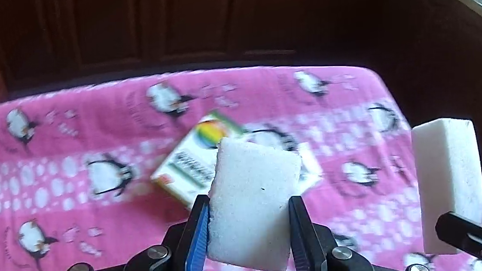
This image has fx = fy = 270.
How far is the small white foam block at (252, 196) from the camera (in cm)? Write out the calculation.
Real size: about 5.6 cm
Edge pixels: (244, 266), (259, 144)
Size in the image = sqrt((259 - 244)^2 + (266 - 144)^2) = 123 px
Depth = focal length * real size / size in the image = 270 * 5.6 / 123 = 12.3 cm
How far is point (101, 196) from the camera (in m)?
0.24
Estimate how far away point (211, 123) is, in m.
0.28
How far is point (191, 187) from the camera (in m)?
0.24
